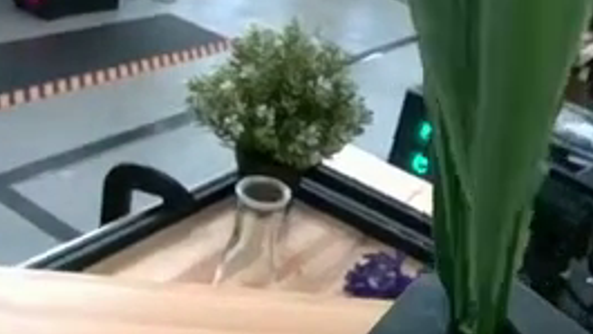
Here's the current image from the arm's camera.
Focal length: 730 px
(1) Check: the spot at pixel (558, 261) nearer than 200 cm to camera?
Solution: Yep.
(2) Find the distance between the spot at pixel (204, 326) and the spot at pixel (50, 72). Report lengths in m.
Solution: 2.890
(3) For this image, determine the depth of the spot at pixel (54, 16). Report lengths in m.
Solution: 3.683
